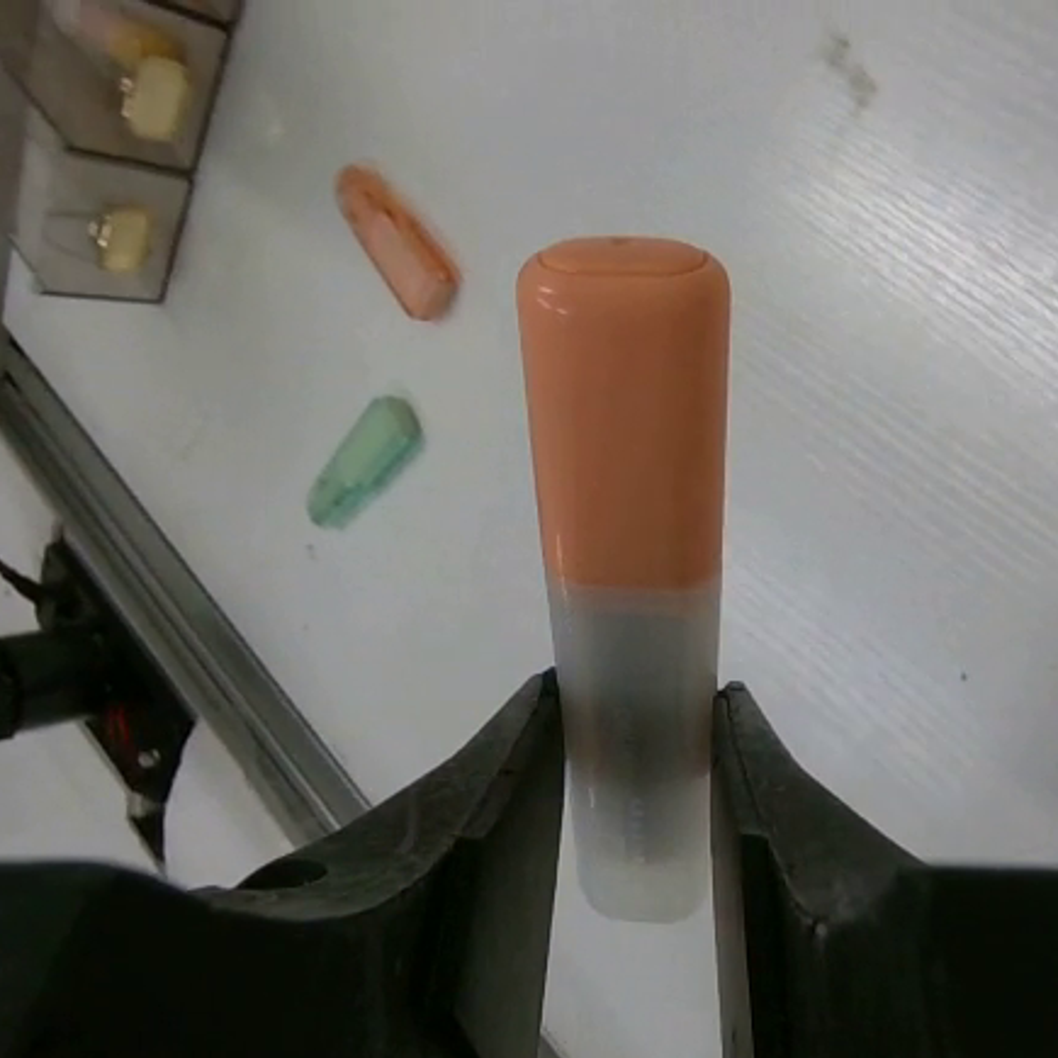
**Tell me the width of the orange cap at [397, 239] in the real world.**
It's about 2.9 centimetres across.

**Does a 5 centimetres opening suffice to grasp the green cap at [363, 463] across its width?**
yep

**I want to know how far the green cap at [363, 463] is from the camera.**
Close to 43.3 centimetres.

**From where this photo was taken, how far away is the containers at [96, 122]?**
Estimated at 45.7 centimetres.

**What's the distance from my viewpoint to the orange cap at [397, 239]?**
It's roughly 40.2 centimetres from the lens.

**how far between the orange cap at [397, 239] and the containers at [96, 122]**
approx 18.9 centimetres

